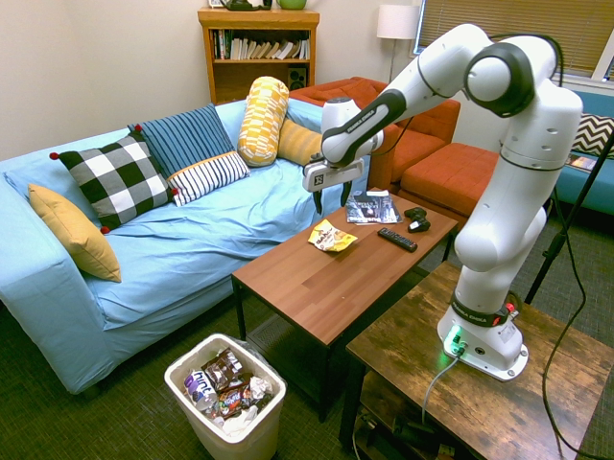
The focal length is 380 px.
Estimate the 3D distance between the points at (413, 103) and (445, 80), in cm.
7.6
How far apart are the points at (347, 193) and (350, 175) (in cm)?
6.5
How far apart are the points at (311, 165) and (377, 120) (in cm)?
28.7
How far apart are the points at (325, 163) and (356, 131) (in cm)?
22.2
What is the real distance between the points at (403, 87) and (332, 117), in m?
0.245
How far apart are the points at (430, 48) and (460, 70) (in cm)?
7.5
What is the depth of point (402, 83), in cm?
77.6
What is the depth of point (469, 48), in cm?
67.8
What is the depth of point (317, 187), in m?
1.097
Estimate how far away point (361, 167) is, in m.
1.145
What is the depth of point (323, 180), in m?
1.097
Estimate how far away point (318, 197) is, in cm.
113.4
